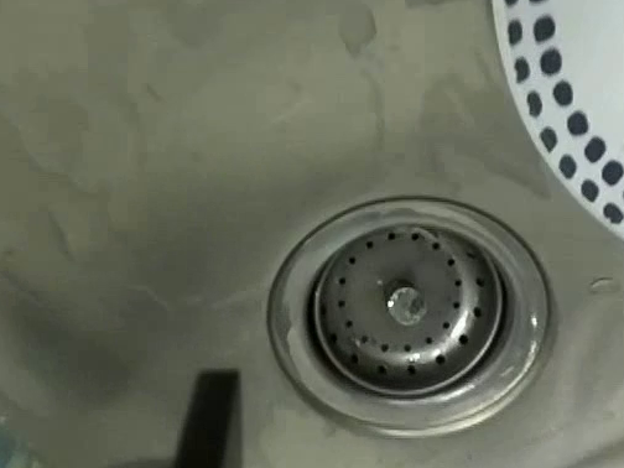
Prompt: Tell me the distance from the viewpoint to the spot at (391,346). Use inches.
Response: 14.9

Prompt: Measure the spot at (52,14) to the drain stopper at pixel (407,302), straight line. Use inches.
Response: 6.7

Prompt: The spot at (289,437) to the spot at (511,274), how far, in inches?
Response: 4.9

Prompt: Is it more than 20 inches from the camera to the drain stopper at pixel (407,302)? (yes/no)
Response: no

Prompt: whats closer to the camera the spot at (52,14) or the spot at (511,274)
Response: spot at (52,14)

